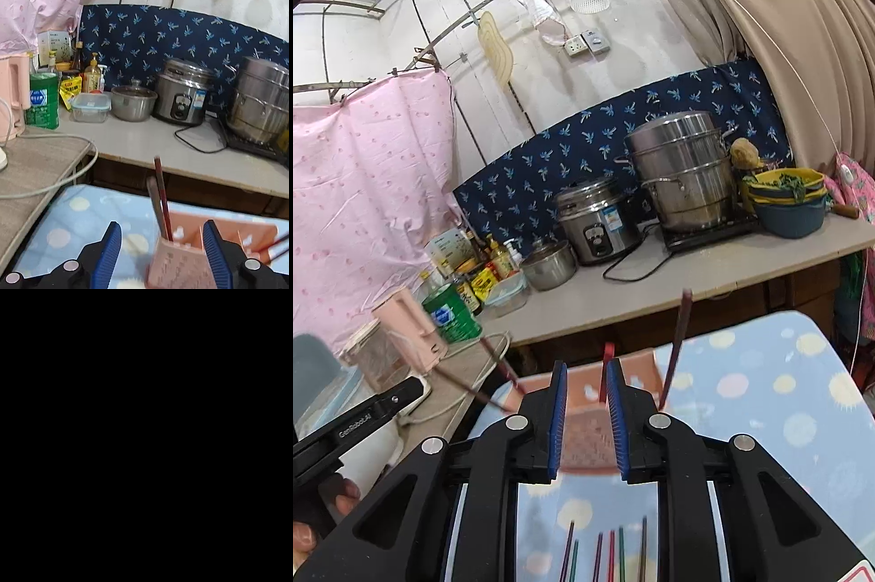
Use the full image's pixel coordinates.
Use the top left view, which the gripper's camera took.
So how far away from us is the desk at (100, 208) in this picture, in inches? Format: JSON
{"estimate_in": 17.5}
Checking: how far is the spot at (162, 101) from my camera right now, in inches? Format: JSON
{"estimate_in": 32.8}
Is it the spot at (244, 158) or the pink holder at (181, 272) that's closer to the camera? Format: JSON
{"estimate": "pink holder at (181, 272)"}
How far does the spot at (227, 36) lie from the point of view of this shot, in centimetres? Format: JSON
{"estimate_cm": 88.0}
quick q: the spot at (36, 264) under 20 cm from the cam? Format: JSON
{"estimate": false}
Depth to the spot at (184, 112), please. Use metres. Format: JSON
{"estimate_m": 0.813}
